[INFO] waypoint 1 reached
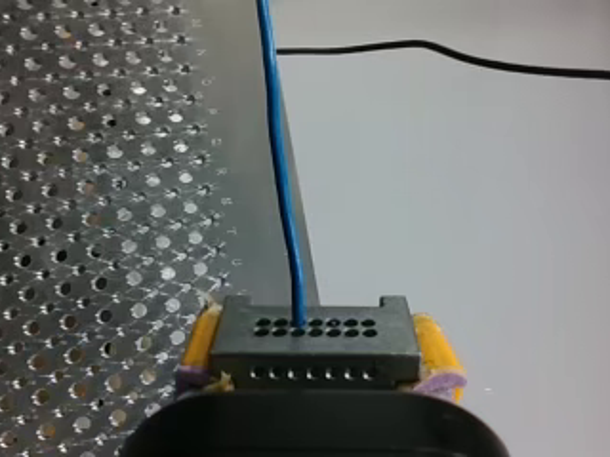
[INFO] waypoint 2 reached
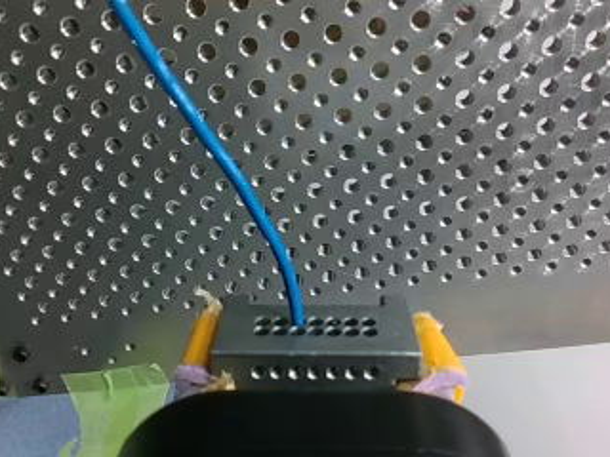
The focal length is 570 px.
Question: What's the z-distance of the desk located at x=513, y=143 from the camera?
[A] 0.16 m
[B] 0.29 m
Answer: [B] 0.29 m

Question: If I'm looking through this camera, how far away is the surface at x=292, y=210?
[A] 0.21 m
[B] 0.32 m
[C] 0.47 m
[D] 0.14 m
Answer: [B] 0.32 m

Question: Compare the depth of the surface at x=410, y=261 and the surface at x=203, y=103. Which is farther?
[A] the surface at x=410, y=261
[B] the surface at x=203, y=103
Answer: [A] the surface at x=410, y=261

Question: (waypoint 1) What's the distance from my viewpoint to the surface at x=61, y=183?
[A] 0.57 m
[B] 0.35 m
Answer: [B] 0.35 m

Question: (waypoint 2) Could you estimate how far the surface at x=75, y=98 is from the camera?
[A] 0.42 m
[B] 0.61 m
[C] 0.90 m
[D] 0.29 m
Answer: [D] 0.29 m

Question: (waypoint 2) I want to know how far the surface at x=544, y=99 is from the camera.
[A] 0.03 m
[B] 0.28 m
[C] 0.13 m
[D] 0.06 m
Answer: [B] 0.28 m

